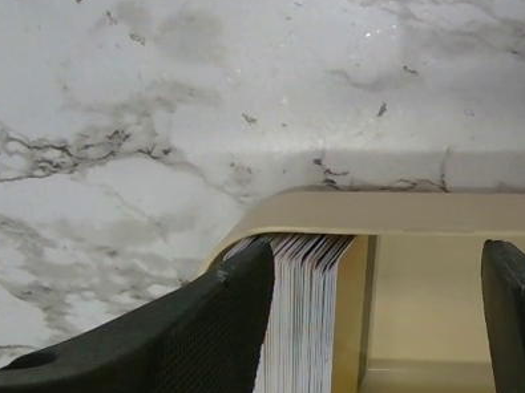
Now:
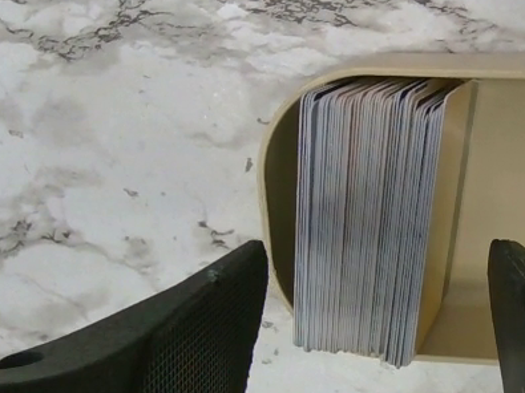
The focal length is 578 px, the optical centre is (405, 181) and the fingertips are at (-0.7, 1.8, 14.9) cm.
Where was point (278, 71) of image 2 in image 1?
[437, 22]
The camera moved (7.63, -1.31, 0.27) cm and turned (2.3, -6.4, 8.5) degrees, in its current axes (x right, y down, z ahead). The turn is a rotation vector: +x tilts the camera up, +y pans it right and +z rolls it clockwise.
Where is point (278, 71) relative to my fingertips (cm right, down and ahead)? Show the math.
In image 1: (437, 22)
Lens distortion: small
With the camera's turn undone = (437, 22) rotated by (-2.3, 6.4, -8.5) degrees = (479, 37)
Disparity in x = 479 − 278 = 201 px
Pixels from centre = 479 − 405 = 74 px
Depth = (focal length × move right − pixels from centre × move ahead) / disparity = (578 × 7.63 − 74 × 0.27) / 201 = (4410.14 − 19.98) / 201 = 4390.16 / 201 = 21.8 cm
Right of the camera = (x − centre x) × depth / focal length = (278 − 405) × 21.8 / 578 = -4.8 cm
Down from the camera = (y − centre y) × depth / focal length = (71 − 181) × 21.8 / 578 = -4.1 cm
From the fingertips = (right, down, depth) − fingertips = (-4.8, -4.1, 21.8) − (-0.7, 1.8, 14.9) = (-4.1, -5.9, 6.9) cm
Would closing now pinch that exact spot? no
